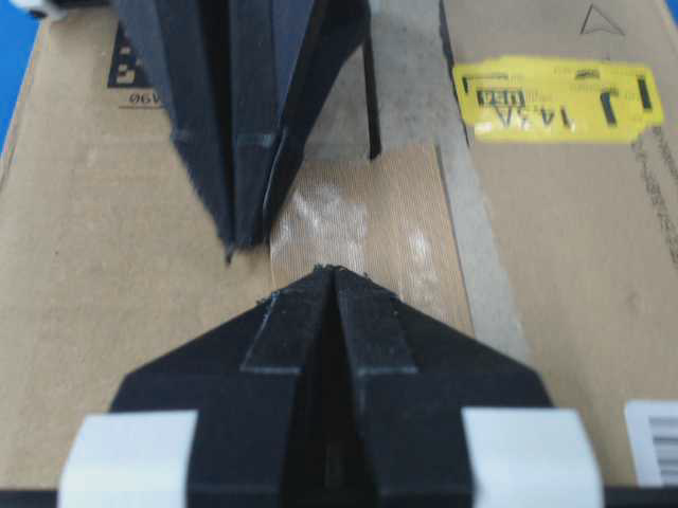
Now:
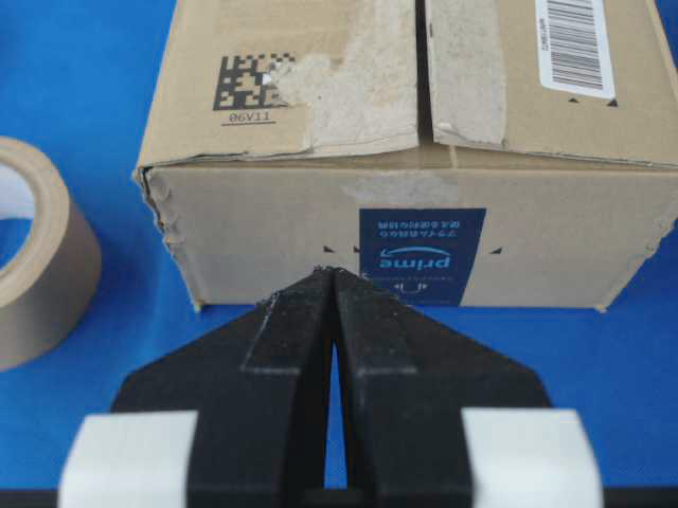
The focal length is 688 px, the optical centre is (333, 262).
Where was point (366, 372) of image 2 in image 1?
on the gripper
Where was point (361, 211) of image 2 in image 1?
out of view
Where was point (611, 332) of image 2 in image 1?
out of view
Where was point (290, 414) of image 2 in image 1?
on the gripper
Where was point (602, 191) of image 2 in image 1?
out of view
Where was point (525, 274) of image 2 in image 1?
out of view
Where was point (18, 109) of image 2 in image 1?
out of view
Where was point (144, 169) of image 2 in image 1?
out of view
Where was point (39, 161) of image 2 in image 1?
out of view
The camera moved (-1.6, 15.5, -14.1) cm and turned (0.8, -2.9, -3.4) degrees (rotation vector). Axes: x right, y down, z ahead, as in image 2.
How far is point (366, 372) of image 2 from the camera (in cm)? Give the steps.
Match in image 1: it moves with the camera, so can't triangulate
Estimated depth ≈ 9.1 cm
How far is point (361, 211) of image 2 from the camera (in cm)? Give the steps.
Match in image 1: out of view, so can't triangulate
Estimated depth ≈ 26.8 cm
